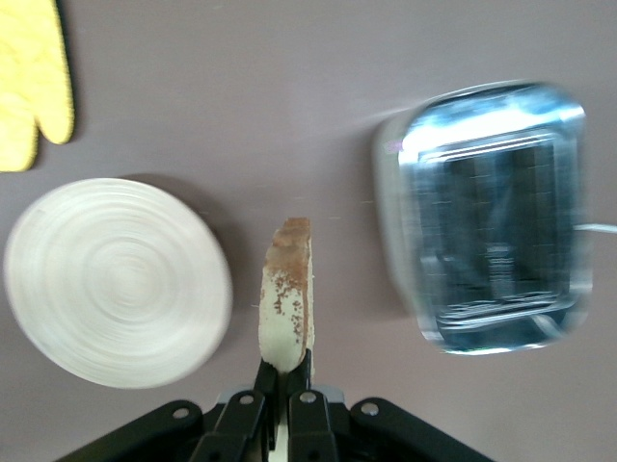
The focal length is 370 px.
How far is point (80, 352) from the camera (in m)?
0.543
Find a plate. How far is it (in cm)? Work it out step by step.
Position in the image: (119, 281)
Opposite edges: (6, 283), (230, 283)
Size in the image = 230 - 6 = 224 px
Actual size ≈ 31.7 cm
Distance = focal length × actual size / size in the image = 370 × 31.7 / 224 = 52.4 cm
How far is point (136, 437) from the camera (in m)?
0.097
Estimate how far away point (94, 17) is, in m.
0.469
